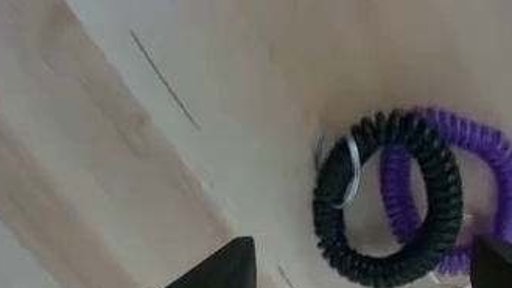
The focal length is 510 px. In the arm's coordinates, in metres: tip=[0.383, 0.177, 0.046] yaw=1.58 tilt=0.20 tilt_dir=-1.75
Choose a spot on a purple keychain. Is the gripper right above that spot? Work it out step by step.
Purple keychain: pixel (472, 137)
Where the gripper would land: (391, 191)
Gap right in the picture ≈ 0.022 m
Gap up in the picture ≈ 0.017 m
Picture right, in the arm's axes = (cos(yaw), sin(yaw)) = (cos(1.58), sin(1.58)) = (-0.009, 1.000)
Picture up, in the arm's axes = (-sin(yaw), cos(yaw)) = (-1.000, -0.009)
Move = gap right · picture right + gap up · picture up = 0.022 · (-0.009, 1.000) + 0.017 · (-1.000, -0.009) = (-0.017, 0.022) m
Goal = tip + move = (0.383, 0.177) + (-0.017, 0.022) = (0.366, 0.199) m
Length of the move = √((-0.017)² + 0.022²) = 0.028 m
Lined up (within 0.02 m)? 0.028 ≥ 0.02, so no
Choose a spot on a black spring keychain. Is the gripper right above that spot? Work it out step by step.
Black spring keychain: pixel (392, 271)
Where the gripper would land: (391, 191)
Gap right in the picture ≈ 0.002 m
Gap up in the picture ≈ -0.025 m
Picture right, in the arm's axes = (cos(yaw), sin(yaw)) = (cos(1.58), sin(1.58)) = (-0.009, 1.000)
Picture up, in the arm's axes = (-sin(yaw), cos(yaw)) = (-1.000, -0.009)
Move = gap right · picture right + gap up · picture up = 0.002 · (-0.009, 1.000) + (-0.025) · (-1.000, -0.009) = (0.025, 0.002) m
Goal = tip + move = (0.383, 0.177) + (0.025, 0.002) = (0.408, 0.179) m
Length of the move = √(0.025² + 0.002²) = 0.025 m
Lined up (within 0.02 m)? 0.025 ≥ 0.02, so no
